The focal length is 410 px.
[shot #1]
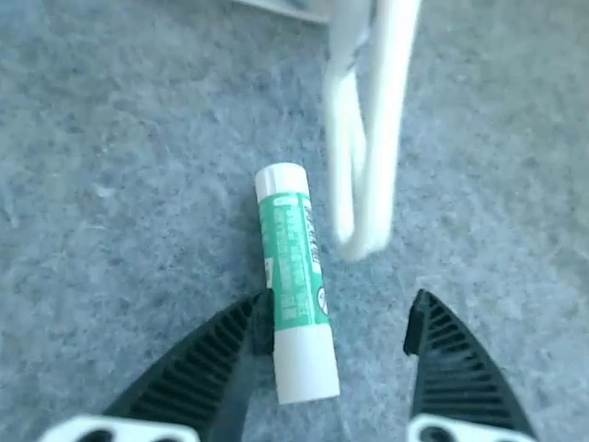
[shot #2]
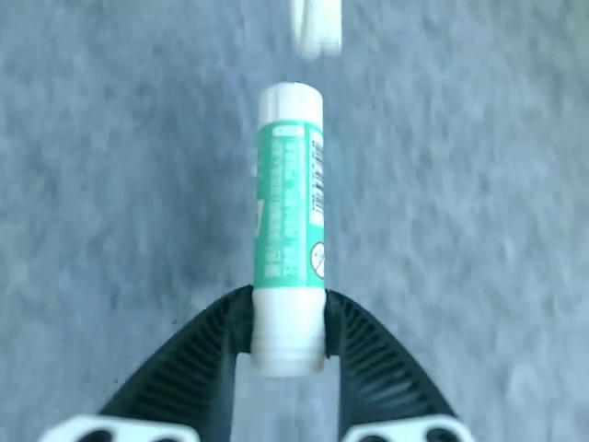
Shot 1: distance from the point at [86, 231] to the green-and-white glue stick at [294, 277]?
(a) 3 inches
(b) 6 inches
(a) 3 inches

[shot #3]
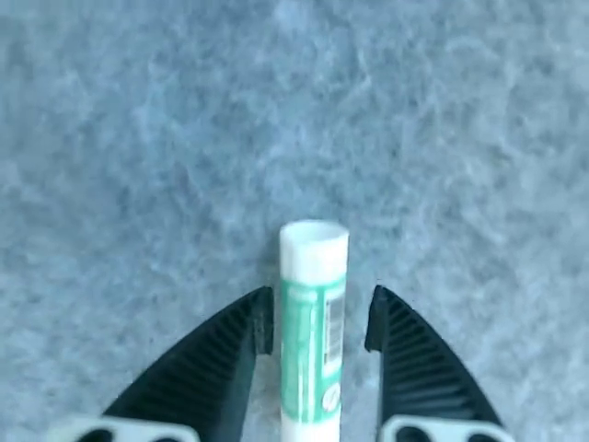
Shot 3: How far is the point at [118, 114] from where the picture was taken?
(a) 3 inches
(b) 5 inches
(b) 5 inches

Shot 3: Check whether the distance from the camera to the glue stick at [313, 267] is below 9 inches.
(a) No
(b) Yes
(b) Yes

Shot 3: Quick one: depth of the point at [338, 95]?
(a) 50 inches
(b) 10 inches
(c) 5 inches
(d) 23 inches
(c) 5 inches

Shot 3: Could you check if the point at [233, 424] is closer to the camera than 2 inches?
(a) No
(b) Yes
(a) No

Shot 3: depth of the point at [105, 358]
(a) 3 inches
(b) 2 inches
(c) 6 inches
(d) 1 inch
(c) 6 inches

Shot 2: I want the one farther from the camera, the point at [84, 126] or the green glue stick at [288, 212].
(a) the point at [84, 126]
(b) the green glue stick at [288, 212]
(a) the point at [84, 126]

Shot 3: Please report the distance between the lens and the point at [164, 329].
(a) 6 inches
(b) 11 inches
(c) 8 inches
(a) 6 inches

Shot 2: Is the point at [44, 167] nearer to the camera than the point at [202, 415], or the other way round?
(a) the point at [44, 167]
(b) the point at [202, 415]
(b) the point at [202, 415]

